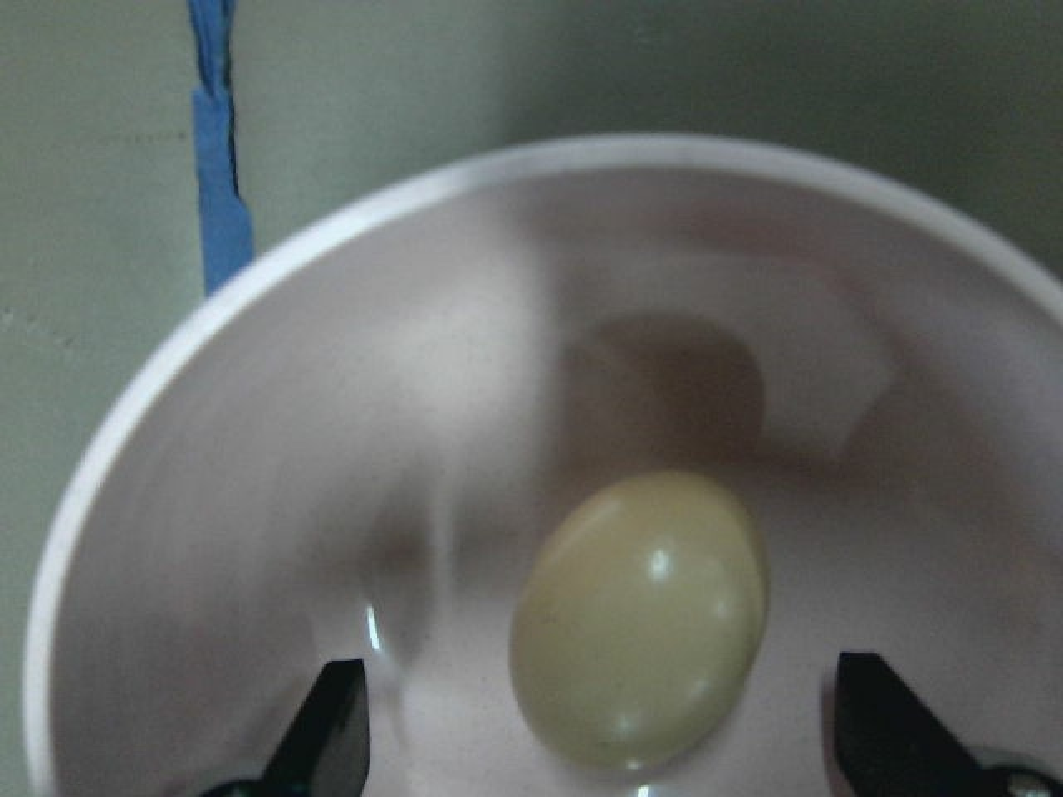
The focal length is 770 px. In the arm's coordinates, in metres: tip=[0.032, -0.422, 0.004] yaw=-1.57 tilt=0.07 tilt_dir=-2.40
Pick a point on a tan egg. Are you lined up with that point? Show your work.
Tan egg: pixel (640, 615)
Spot straight below the gripper: (595, 677)
Gap right in the picture ≈ 0.005 m
Gap up in the picture ≈ 0.024 m
Picture right, in the arm's axes = (cos(yaw), sin(yaw)) = (cos(-1.57), sin(-1.57)) = (0.001, -1.000)
Picture up, in the arm's axes = (-sin(yaw), cos(yaw)) = (1.000, 0.001)
Move = gap right × picture right + gap up × picture up = 0.005 × (0.001, -1.000) + 0.024 × (1.000, 0.001) = (0.024, -0.005) m
New position = tip + move = (0.032, -0.422) + (0.024, -0.005) = (0.056, -0.427) m
Distance to move = √(0.024² + (-0.005)²) = 0.025 m
Lined up (within 0.02 m)? 0.025 ≥ 0.02, so no
